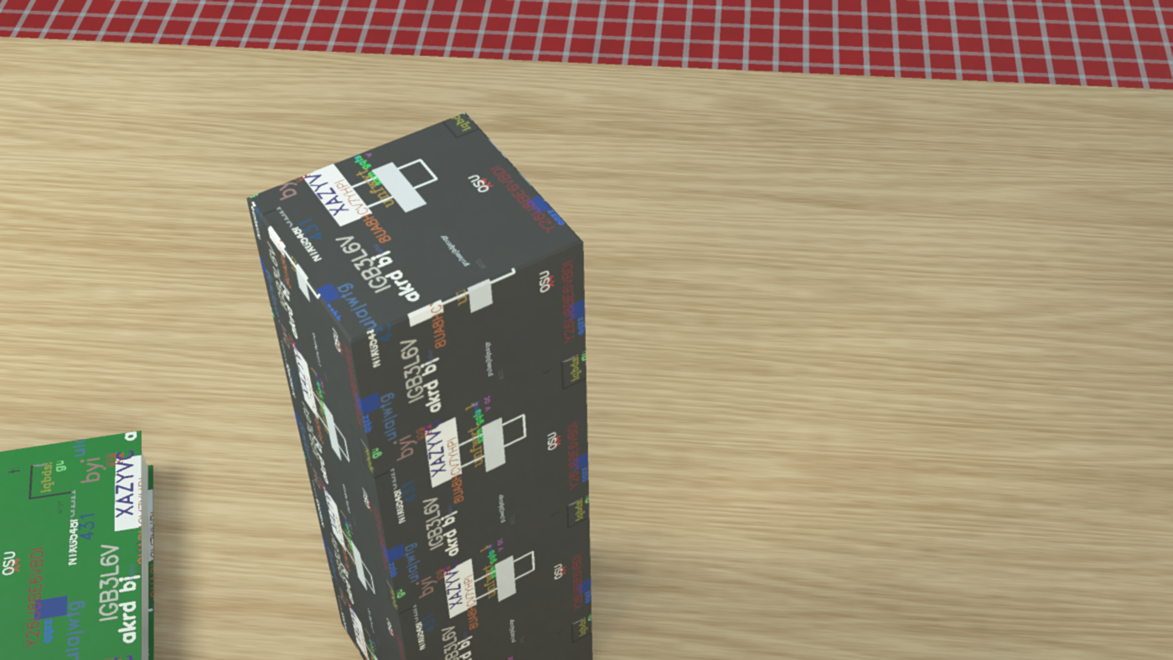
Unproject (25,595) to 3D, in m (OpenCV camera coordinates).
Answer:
(-0.213, 0.101, 0.614)

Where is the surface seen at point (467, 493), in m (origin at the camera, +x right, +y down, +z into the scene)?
(-0.037, 0.051, 0.500)

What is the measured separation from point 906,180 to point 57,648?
0.455 meters

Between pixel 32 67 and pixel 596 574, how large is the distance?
45.6 centimetres

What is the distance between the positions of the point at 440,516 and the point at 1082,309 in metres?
0.372

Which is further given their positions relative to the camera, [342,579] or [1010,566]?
[1010,566]

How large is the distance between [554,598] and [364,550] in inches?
3.02

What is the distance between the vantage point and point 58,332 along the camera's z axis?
0.743 m

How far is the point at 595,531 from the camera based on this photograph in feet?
2.166

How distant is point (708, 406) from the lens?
0.706 m

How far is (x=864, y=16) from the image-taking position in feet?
6.721

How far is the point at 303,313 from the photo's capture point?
464 millimetres

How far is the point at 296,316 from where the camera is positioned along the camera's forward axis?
474 mm

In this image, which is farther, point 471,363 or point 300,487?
point 300,487

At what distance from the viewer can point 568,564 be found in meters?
0.559

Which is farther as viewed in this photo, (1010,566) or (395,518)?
(1010,566)

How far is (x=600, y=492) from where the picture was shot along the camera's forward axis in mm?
674
